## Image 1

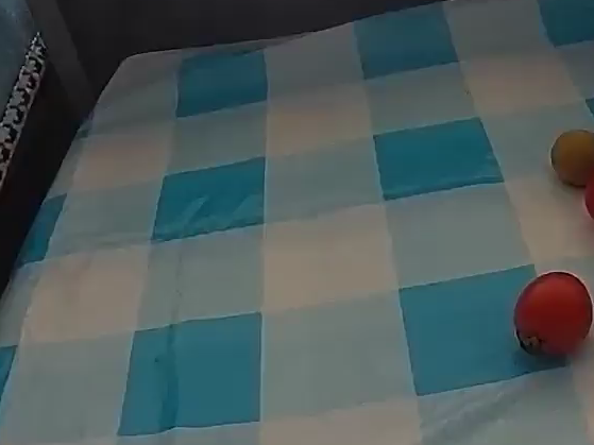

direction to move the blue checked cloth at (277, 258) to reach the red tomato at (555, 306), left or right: right
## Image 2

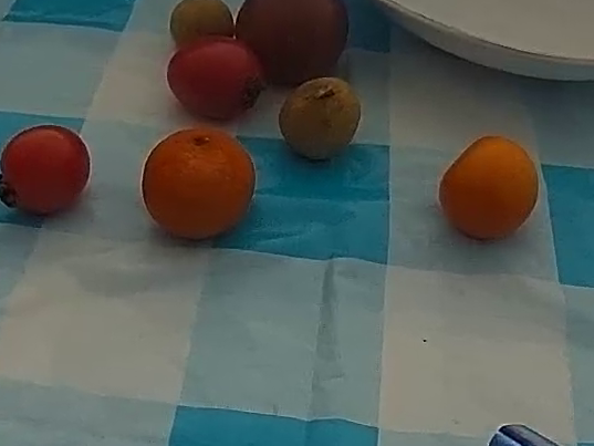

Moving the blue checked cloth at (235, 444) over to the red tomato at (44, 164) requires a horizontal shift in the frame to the left.
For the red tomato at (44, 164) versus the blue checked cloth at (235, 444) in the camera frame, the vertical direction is up.
